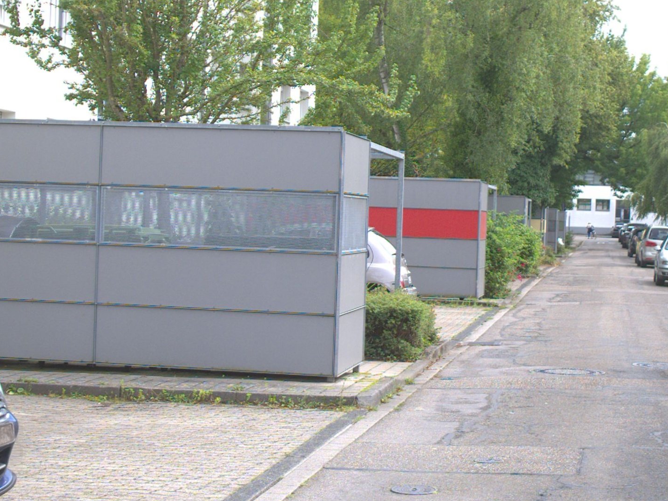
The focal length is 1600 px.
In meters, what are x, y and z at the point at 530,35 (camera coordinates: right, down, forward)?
(5.50, -5.99, 44.83)

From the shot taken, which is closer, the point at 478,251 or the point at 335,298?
the point at 335,298

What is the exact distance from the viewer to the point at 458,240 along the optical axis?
30.2 m

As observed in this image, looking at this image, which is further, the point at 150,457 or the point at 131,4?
the point at 131,4

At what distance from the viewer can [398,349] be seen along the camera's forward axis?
17566mm

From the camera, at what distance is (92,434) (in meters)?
11.3

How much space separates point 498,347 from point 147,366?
6.26m

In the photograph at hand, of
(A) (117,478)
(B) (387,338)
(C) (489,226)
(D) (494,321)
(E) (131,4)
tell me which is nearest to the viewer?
(A) (117,478)

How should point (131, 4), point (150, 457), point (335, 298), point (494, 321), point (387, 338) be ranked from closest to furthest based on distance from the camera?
point (150, 457) → point (335, 298) → point (387, 338) → point (131, 4) → point (494, 321)

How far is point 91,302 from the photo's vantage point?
48.1 ft

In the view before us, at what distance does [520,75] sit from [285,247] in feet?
107

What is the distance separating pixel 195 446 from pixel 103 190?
441 centimetres

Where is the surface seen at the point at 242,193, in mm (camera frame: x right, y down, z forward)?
(-826, -509, 14423)

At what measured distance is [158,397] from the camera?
44.2 ft

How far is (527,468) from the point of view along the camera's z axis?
1003 centimetres

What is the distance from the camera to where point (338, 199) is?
46.8 feet

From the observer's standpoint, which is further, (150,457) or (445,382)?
(445,382)

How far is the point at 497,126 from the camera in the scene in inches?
1801

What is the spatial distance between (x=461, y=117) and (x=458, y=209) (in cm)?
1935

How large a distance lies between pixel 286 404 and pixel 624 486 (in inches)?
168

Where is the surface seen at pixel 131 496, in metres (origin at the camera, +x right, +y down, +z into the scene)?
(-1.12, 1.35, 8.77)

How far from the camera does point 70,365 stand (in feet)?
49.6

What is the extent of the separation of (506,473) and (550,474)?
27 cm
